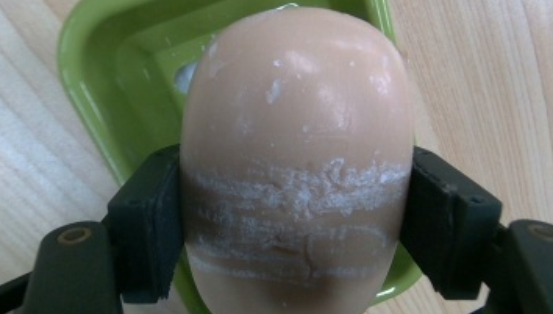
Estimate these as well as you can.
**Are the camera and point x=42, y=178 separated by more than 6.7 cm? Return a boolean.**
True

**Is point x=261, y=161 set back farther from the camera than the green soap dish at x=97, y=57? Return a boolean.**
False

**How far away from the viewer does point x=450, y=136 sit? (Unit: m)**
Approximately 0.150 m

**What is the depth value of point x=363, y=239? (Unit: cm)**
Approximately 7.8 cm

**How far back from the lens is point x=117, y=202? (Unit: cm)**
Approximately 6.5 cm

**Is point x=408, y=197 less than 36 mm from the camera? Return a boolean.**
False

